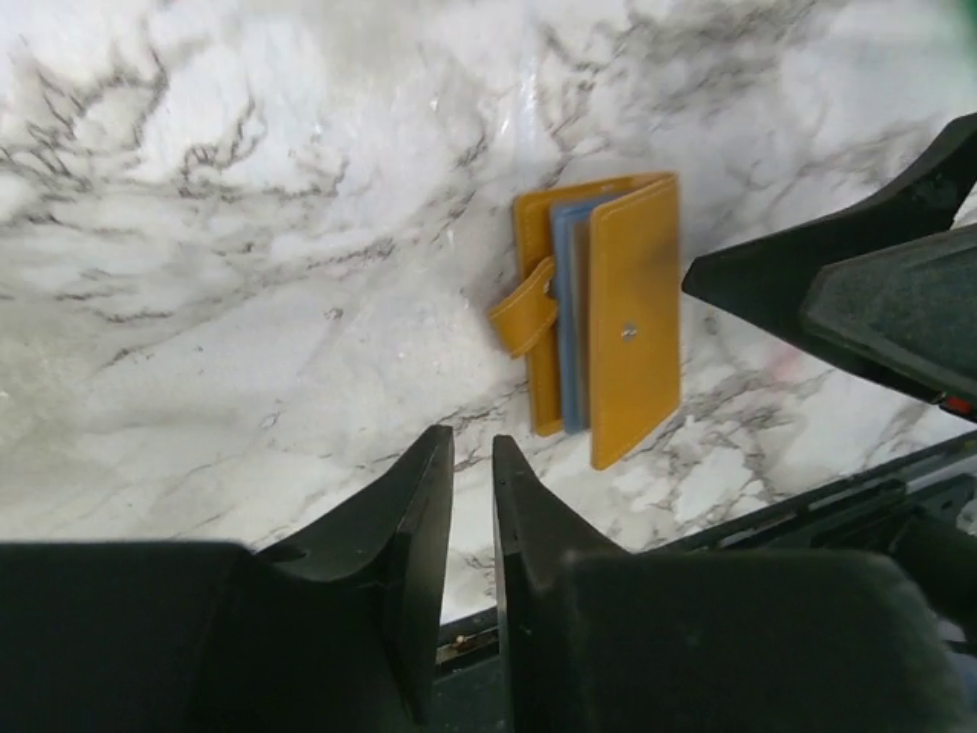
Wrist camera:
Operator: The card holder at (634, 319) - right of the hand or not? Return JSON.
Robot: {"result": true}
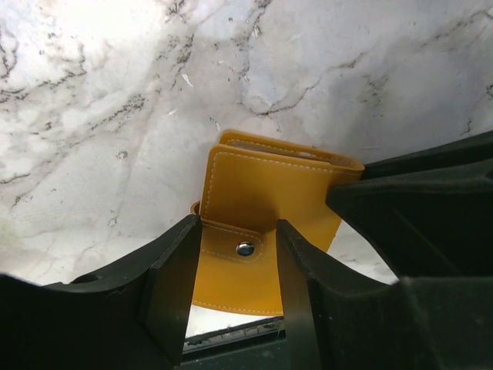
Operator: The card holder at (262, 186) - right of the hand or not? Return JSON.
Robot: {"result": true}
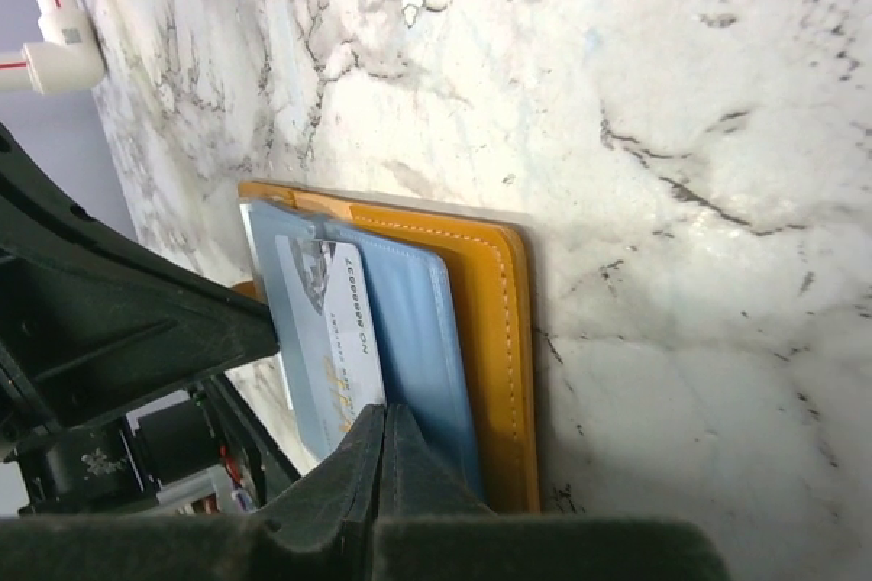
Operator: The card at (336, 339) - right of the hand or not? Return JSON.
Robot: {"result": false}
